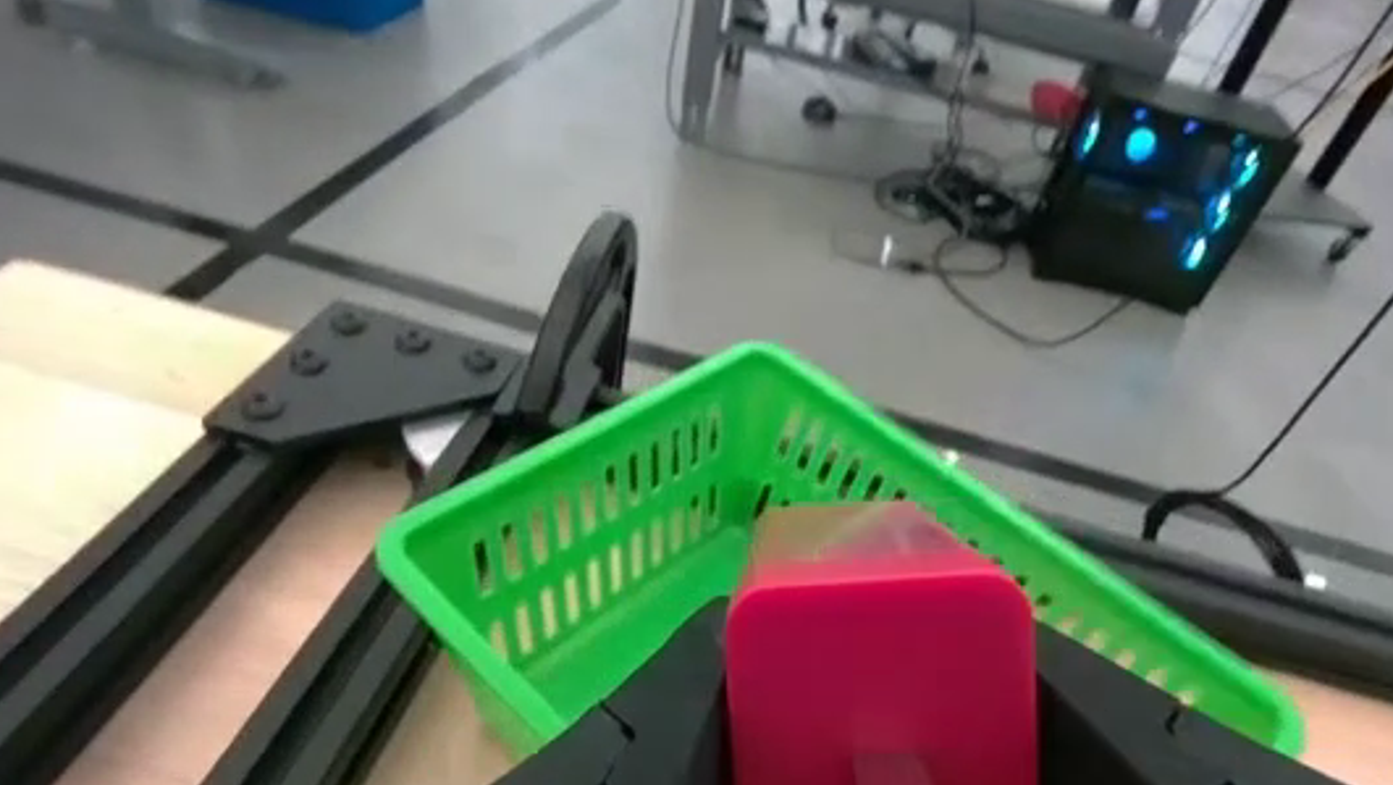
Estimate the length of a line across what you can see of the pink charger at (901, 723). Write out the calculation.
True size ≈ 2.8 cm
Edges: (730, 729), (1034, 719)
Apparent size = √((1034 - 730)² + (729 - 719)²) = 304 px
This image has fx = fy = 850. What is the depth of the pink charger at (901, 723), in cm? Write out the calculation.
Distance from the camera = focal length × true size / apparent size = 850 × 2.8 / 304 = 7.8 cm
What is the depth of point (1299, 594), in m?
0.25
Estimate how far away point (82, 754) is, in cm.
17.4
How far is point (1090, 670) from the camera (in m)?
0.08
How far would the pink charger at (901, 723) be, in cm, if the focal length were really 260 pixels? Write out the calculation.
Distance from the camera = focal length × true size / apparent size = 260 × 2.8 / 304 = 2.4 cm
